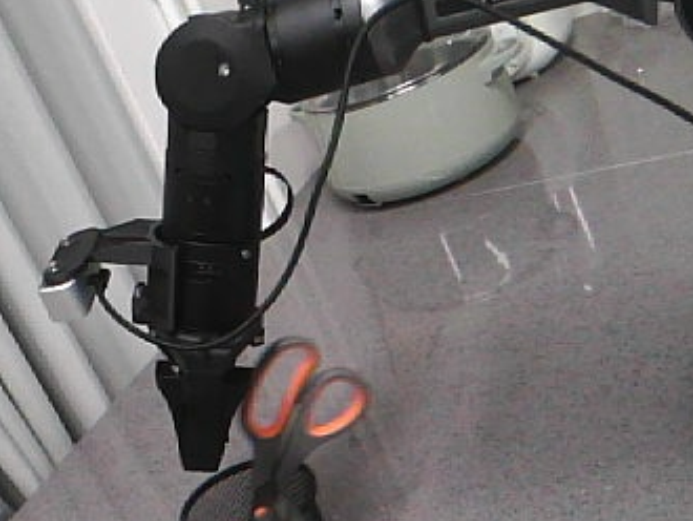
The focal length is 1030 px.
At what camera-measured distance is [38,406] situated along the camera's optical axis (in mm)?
1003

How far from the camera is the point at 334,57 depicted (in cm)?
52.4

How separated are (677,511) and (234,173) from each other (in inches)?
13.44

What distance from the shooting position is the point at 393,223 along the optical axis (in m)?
1.216

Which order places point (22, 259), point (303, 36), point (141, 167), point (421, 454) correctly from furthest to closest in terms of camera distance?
point (141, 167)
point (22, 259)
point (421, 454)
point (303, 36)

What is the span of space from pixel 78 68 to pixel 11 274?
0.265 m

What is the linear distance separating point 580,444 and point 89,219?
0.579 metres

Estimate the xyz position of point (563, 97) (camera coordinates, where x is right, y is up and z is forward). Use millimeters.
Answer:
(278, 209, 1397)

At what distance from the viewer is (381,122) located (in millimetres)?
1224

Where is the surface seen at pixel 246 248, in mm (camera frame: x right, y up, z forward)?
(-55, 6, 567)

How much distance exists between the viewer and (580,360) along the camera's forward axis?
831mm

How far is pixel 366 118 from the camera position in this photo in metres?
1.227

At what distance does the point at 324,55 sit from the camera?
1.719 ft

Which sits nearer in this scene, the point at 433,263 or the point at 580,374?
the point at 580,374

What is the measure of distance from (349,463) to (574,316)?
0.761ft

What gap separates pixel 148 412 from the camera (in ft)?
3.298

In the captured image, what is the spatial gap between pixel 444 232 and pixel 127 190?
35.8 centimetres

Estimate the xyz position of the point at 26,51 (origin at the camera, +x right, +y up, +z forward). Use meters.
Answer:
(-0.332, 0.217, 1.061)

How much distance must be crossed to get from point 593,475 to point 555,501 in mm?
32

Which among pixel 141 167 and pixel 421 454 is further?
pixel 141 167

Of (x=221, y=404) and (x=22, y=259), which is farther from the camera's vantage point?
(x=22, y=259)

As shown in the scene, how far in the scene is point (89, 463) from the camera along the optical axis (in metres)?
0.955

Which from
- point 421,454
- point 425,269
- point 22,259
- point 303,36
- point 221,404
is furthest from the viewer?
point 425,269
